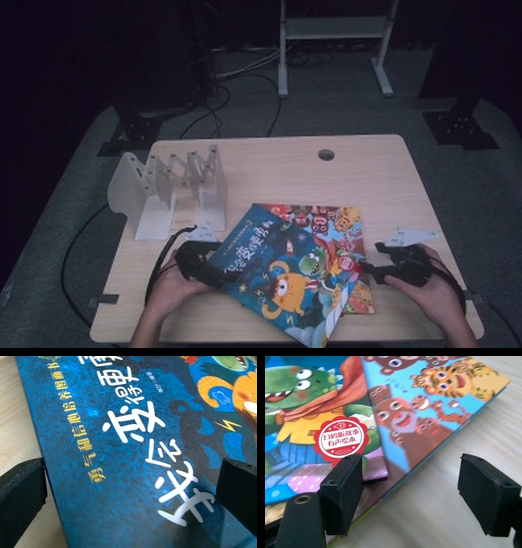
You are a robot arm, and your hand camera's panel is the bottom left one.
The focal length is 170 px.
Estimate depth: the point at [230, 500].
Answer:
84 millimetres
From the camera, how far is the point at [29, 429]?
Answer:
140 millimetres
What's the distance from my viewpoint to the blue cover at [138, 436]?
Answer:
106 millimetres
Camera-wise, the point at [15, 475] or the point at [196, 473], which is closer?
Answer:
the point at [15, 475]
